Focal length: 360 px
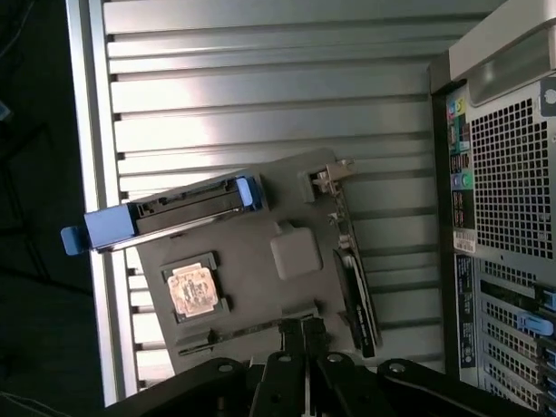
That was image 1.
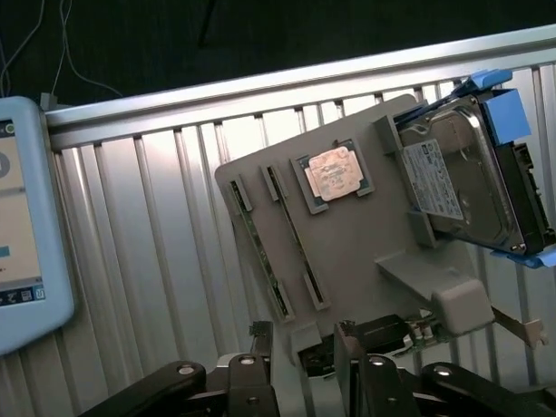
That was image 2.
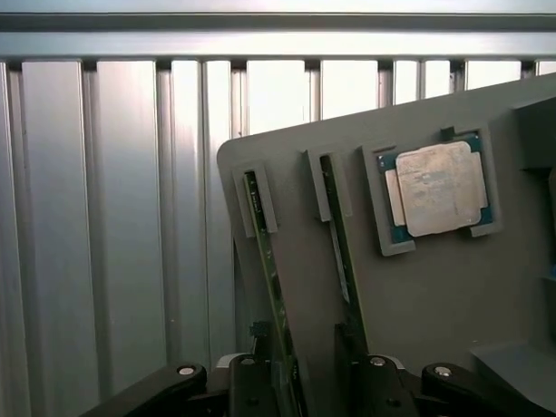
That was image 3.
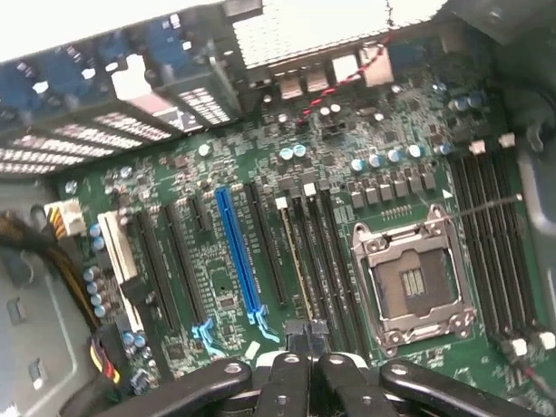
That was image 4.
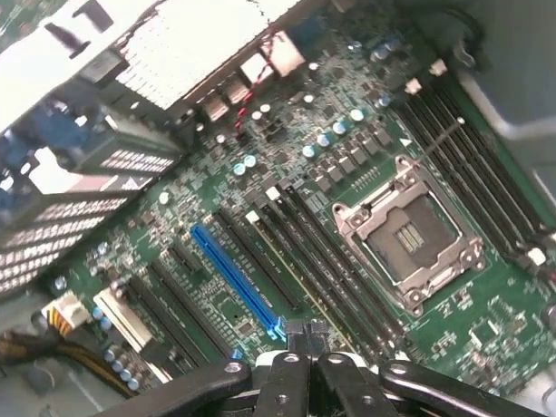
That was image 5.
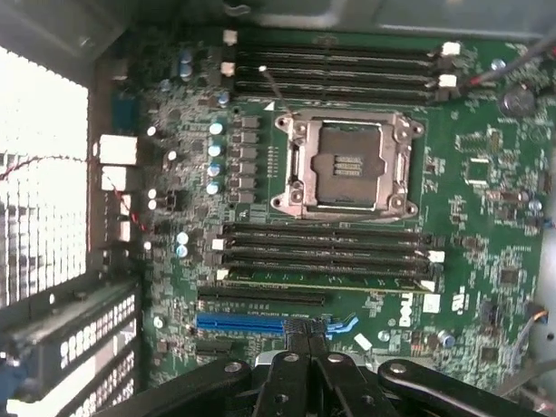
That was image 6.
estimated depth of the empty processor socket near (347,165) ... 0.249 meters.
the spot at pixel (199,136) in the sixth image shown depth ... 0.253 meters.
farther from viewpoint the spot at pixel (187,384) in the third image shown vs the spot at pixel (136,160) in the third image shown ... The spot at pixel (136,160) in the third image shown.
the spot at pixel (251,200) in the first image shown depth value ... 0.204 meters.
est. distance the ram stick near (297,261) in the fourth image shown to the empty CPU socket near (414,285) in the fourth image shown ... 0.088 meters.
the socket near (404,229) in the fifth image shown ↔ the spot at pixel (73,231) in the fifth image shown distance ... 0.222 meters.
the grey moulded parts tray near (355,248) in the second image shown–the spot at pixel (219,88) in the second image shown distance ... 0.205 meters.
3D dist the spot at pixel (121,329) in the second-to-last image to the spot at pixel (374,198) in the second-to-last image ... 0.200 meters.
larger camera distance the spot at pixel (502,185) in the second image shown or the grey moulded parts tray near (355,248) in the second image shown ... The grey moulded parts tray near (355,248) in the second image shown.
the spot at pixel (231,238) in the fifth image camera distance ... 0.251 meters.
